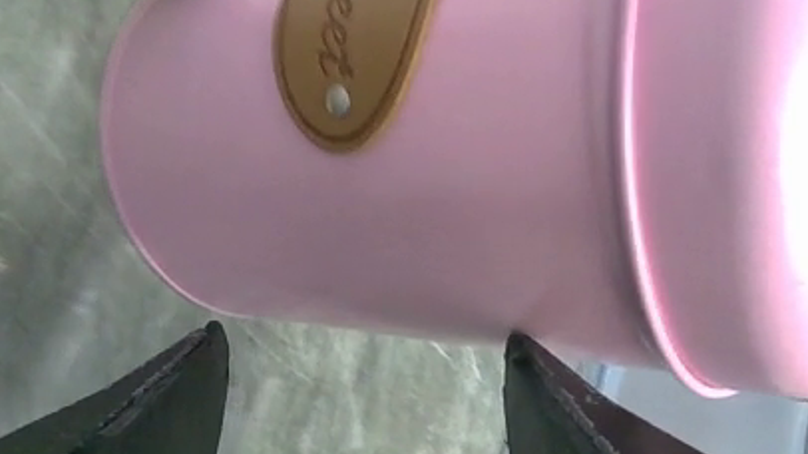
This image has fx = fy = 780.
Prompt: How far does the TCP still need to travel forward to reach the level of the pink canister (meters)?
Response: 0.009 meters.

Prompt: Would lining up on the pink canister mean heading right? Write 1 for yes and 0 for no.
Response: 1

